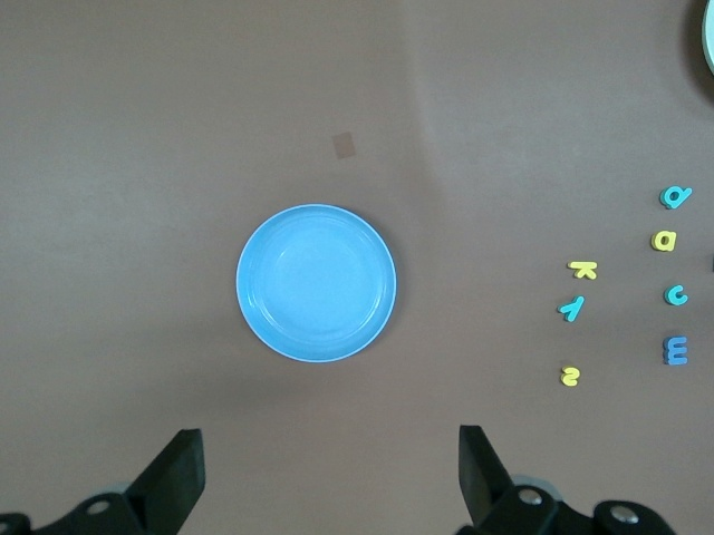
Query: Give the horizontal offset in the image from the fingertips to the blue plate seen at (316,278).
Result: Left by 1.8 inches.
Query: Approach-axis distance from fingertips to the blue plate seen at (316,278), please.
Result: ~15.4 inches.
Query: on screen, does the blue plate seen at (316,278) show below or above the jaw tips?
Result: Above.
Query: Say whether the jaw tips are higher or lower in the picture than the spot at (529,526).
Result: Higher.
